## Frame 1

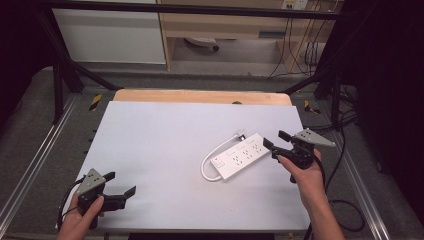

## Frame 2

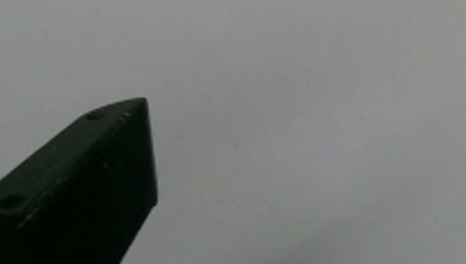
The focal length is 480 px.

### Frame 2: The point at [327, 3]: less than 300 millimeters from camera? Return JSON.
{"estimate": true}

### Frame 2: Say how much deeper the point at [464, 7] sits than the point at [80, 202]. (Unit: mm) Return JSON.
{"estimate_mm": 137}

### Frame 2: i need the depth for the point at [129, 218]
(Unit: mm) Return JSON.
{"estimate_mm": 91}

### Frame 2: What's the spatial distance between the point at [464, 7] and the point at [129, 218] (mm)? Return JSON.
{"estimate_mm": 193}

